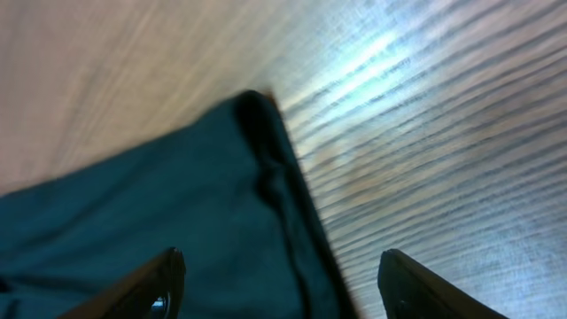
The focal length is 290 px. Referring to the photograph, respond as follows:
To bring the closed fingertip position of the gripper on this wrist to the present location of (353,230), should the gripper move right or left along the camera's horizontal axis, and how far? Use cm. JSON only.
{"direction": "right", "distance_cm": 4.2}

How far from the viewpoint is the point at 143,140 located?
22.4 centimetres

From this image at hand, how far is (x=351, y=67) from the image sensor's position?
5.71 inches

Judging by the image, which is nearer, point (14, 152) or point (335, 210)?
point (335, 210)

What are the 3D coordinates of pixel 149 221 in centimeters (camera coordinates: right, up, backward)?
(-11.1, -5.3, -24.1)

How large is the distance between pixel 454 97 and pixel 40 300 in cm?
48.7

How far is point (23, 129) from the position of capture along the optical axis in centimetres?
30.1

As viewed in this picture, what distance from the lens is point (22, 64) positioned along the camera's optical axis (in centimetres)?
27.4

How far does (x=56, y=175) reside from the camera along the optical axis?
292 millimetres

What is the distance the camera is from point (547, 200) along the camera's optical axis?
12.2cm

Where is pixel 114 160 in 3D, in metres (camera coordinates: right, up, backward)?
(-0.142, -0.002, -0.244)

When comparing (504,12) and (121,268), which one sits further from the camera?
(121,268)

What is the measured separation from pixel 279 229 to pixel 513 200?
0.404 feet

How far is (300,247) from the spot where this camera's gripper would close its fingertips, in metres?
0.090

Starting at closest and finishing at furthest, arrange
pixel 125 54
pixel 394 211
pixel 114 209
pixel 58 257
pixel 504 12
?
pixel 504 12 → pixel 394 211 → pixel 125 54 → pixel 114 209 → pixel 58 257

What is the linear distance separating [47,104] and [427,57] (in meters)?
0.321

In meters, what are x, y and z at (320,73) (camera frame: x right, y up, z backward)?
(0.021, 0.045, -0.152)

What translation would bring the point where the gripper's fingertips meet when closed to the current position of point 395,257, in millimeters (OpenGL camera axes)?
(34, 6, 11)

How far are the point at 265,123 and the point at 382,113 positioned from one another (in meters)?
0.067

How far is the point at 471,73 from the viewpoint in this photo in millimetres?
124

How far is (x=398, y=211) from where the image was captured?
151 mm

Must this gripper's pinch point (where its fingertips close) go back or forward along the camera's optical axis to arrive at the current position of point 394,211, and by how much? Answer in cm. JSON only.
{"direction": "forward", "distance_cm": 5.7}

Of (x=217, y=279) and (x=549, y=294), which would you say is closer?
(x=549, y=294)

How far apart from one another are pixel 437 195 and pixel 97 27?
26.0 centimetres

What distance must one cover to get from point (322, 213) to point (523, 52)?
0.119 m

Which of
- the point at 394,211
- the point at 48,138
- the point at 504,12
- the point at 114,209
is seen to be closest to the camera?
the point at 504,12

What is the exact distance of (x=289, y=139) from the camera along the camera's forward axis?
168mm
